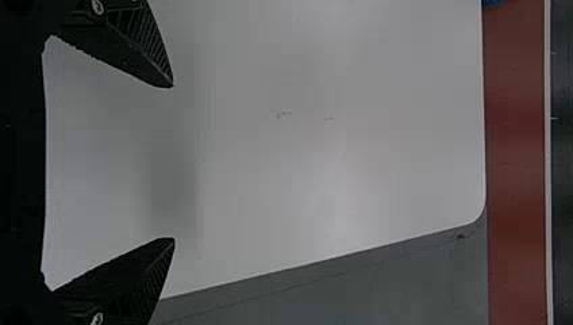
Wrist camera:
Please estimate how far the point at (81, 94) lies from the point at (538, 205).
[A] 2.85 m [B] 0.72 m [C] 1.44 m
A
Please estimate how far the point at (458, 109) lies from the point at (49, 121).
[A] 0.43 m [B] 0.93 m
A
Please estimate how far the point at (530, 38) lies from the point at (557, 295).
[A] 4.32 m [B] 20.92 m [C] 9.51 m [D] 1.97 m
D
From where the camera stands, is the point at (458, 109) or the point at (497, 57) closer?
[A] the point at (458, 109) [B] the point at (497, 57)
A
